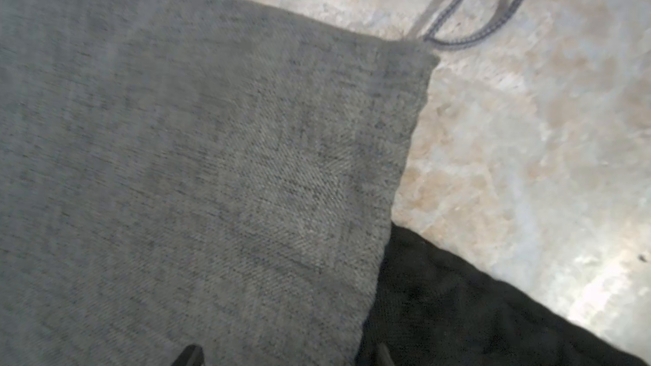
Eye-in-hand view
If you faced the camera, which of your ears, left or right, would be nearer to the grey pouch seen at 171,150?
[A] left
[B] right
[B]
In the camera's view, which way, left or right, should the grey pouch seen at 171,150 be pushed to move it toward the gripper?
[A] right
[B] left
[A]
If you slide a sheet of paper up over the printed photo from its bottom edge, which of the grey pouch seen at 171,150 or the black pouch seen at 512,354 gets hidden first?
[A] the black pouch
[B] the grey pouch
[A]
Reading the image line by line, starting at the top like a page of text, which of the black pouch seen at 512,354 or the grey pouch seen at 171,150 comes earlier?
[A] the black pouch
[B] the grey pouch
[B]
